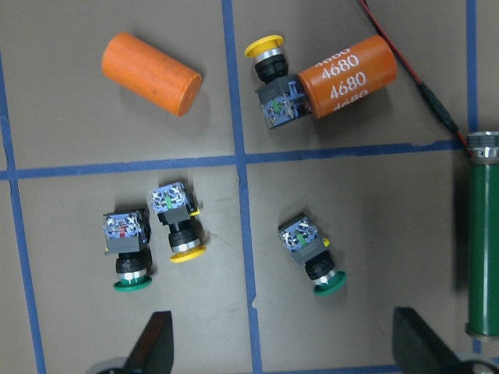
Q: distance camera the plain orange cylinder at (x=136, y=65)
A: approximately 323 mm
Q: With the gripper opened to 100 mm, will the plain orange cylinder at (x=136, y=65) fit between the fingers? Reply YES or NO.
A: YES
